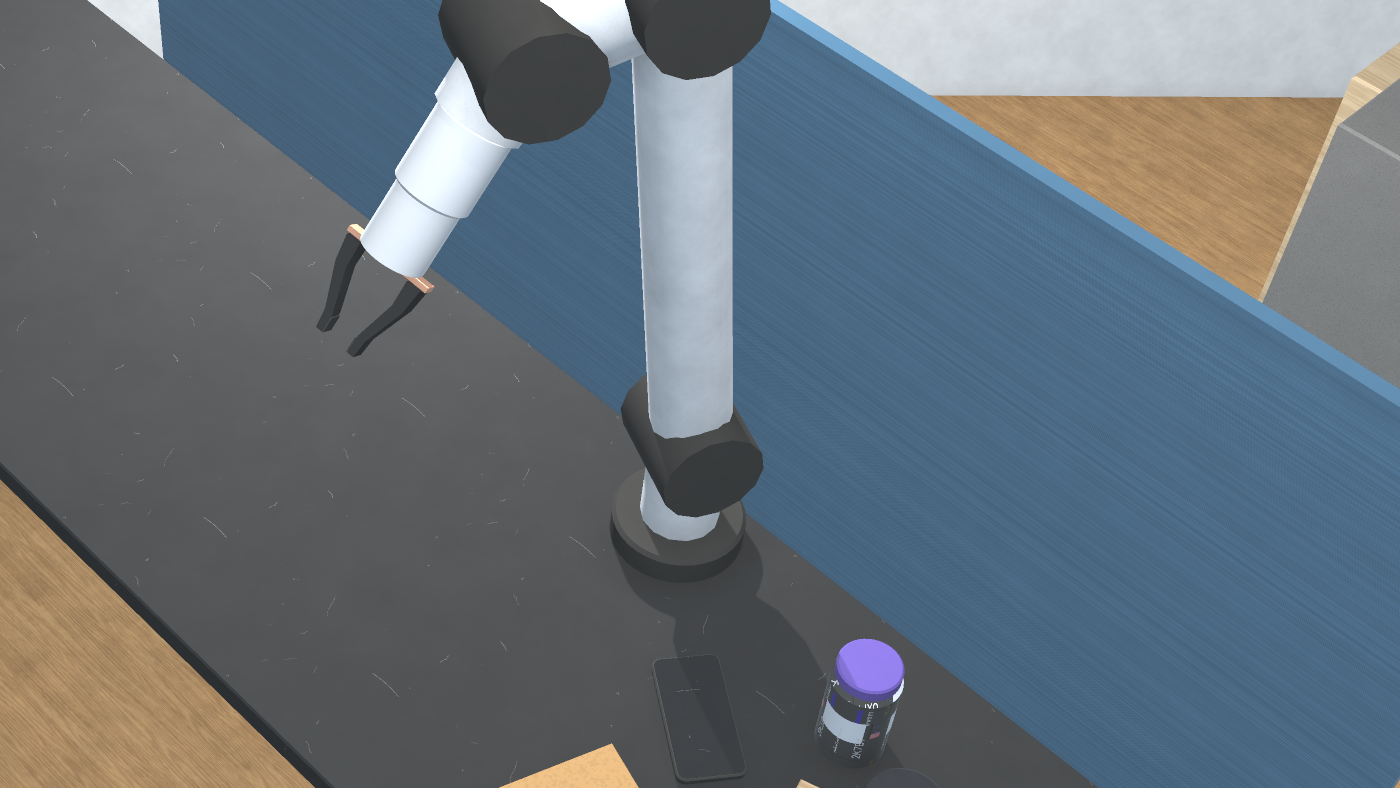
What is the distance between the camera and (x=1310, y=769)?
1.977 m

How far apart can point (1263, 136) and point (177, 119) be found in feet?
8.609

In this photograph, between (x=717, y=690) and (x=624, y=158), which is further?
(x=624, y=158)

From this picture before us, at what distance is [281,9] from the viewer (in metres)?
2.647

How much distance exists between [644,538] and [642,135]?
1.683 ft

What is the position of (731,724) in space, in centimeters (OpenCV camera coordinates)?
(3.0, 31.4, 191.5)

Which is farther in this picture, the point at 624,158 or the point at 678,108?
the point at 624,158

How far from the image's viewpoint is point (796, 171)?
2.090 metres

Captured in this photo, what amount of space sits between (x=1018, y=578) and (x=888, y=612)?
233 millimetres

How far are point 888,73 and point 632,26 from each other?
1.526 feet

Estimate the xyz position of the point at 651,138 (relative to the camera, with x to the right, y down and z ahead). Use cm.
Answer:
(-4.0, -21.0, 165.6)

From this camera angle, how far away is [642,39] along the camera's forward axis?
1535mm

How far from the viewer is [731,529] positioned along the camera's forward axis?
2.053m

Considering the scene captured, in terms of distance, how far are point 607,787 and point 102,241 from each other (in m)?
0.930

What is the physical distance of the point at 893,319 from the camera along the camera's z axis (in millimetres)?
2093

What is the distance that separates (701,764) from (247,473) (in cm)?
57.3

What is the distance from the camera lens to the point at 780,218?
2.143 metres

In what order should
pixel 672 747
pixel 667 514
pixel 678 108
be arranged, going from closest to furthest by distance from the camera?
pixel 678 108
pixel 672 747
pixel 667 514

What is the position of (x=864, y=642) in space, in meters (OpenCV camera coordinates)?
(0.152, 0.229, 1.859)

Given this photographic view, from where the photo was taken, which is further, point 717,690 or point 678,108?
point 717,690

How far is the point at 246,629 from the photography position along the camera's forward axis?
1938mm

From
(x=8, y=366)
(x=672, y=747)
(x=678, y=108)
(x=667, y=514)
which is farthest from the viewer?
(x=8, y=366)

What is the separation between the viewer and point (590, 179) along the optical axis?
2.347 metres
